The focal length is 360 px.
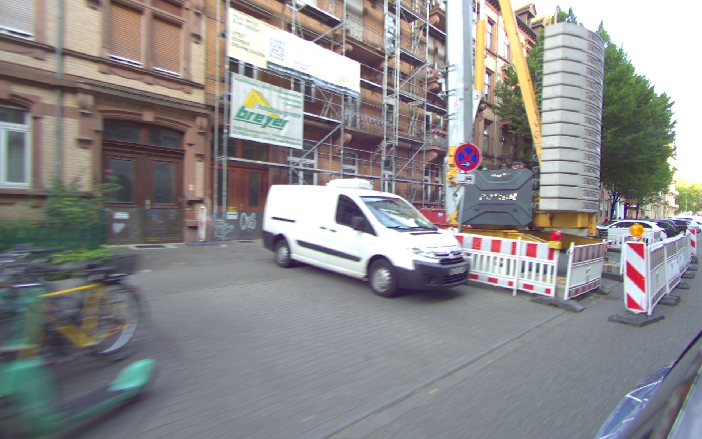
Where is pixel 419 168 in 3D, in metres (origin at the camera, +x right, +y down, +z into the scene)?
(4.04, -2.48, 20.09)

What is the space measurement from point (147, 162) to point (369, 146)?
9.73 metres

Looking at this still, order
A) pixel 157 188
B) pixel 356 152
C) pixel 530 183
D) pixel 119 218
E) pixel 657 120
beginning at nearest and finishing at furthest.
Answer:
pixel 530 183, pixel 119 218, pixel 157 188, pixel 356 152, pixel 657 120

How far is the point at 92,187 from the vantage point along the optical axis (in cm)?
991

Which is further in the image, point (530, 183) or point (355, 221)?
point (530, 183)

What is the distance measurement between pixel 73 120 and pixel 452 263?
33.6 ft

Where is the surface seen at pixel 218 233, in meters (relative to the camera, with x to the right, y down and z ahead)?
(-4.52, 0.61, 12.84)

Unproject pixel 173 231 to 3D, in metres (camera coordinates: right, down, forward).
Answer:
(-5.60, 0.48, 11.78)

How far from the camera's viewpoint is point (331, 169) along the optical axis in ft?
47.6

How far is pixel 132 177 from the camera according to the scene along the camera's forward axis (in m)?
11.0

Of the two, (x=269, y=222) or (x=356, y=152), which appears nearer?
(x=269, y=222)

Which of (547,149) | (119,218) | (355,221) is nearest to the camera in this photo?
(355,221)

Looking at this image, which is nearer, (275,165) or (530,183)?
(530,183)

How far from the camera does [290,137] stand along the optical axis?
1316 centimetres

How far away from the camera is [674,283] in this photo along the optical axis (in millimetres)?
6986

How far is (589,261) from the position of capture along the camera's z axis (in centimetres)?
688

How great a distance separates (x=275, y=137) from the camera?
41.9 ft

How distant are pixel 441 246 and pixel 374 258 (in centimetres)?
124

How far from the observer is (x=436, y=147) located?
63.7ft

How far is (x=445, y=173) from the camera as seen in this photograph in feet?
35.2

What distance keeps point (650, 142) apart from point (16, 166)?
29.9 metres

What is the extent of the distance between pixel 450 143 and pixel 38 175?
36.5 ft

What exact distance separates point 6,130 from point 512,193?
12.8 m
